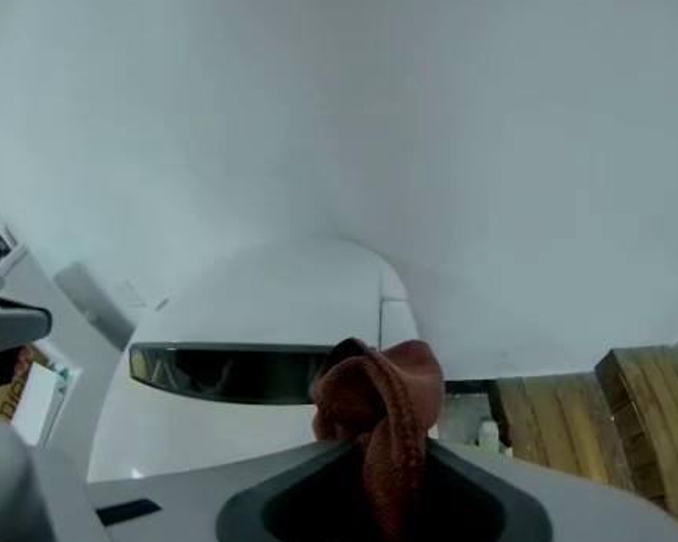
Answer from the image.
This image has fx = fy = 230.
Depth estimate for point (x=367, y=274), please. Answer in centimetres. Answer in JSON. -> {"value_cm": 25.6}
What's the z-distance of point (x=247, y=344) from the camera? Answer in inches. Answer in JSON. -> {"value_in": 7.7}
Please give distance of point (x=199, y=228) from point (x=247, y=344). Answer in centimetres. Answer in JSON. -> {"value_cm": 28.3}
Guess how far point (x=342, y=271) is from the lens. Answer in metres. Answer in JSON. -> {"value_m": 0.265}
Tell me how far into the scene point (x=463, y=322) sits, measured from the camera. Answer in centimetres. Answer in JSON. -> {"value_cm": 40.4}
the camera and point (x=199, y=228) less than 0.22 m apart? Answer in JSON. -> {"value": false}
